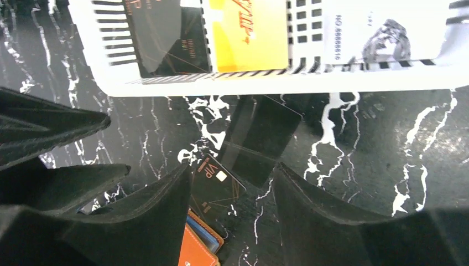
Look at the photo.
To give the dark card @ column 166, row 27 more sideways clearance from the yellow-orange card @ column 248, row 21, which way should the dark card @ column 166, row 27 be slid in the image, left or right?
Answer:
left
Rotate this picture by 180°. Which side is the dark card @ column 166, row 27 on relative to the yellow-orange card @ column 248, row 21, left or right?
Answer:
right
